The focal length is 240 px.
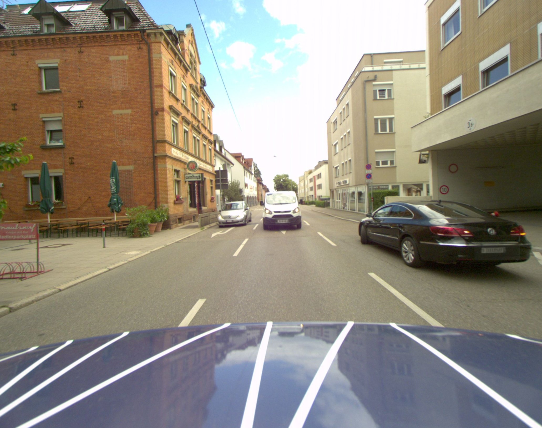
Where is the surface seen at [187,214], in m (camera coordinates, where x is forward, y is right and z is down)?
(16.68, -5.85, 0.02)

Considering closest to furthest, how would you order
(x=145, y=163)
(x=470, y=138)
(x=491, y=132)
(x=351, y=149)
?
(x=491, y=132) < (x=470, y=138) < (x=145, y=163) < (x=351, y=149)

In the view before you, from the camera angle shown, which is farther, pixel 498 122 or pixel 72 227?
pixel 72 227

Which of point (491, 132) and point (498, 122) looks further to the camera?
point (491, 132)

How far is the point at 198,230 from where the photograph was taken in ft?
46.4

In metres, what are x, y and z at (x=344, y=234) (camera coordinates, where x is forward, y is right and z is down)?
(10.98, 3.35, 0.90)

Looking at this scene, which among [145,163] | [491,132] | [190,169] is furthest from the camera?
[190,169]

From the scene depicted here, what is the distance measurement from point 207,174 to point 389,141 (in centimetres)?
1591

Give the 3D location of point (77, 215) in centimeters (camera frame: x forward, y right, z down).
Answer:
(1409, -1144, 6)

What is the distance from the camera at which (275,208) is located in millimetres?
12187

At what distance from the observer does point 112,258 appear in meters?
7.86

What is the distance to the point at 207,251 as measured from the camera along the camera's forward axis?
8353 mm

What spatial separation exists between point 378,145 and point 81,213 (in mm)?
21302

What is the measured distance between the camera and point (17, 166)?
3.88 meters

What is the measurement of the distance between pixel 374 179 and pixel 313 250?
14176 mm

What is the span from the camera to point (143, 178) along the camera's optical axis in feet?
45.3

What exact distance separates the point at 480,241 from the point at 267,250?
5.45 meters

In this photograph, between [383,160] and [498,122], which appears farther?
[383,160]

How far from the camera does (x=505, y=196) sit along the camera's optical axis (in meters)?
14.6

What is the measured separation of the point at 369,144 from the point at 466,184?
723 centimetres

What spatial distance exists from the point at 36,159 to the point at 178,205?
8353mm

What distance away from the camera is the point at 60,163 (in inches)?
545

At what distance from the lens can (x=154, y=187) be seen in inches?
539
